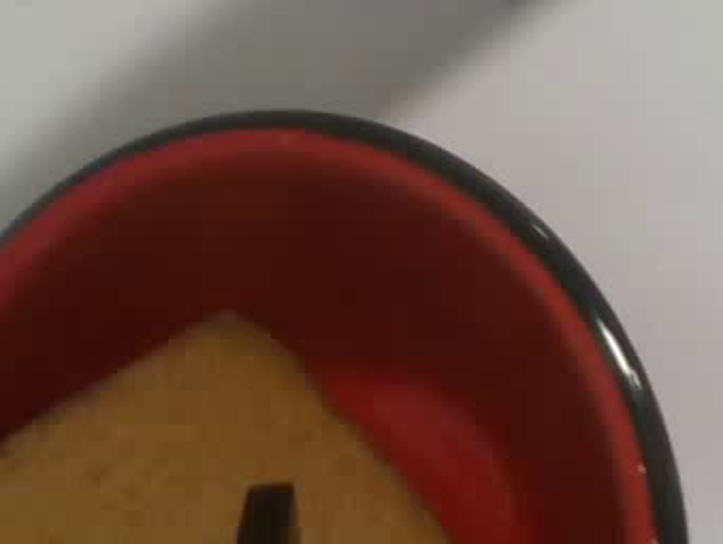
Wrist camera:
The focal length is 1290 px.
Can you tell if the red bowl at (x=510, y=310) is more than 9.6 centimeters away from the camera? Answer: yes
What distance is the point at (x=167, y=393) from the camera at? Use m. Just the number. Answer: 0.254
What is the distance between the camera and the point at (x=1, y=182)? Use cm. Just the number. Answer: 32.5
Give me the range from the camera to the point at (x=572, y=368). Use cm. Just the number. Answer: 20.4
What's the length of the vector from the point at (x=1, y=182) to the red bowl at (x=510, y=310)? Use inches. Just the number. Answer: 6.2
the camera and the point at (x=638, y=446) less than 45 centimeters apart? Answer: yes
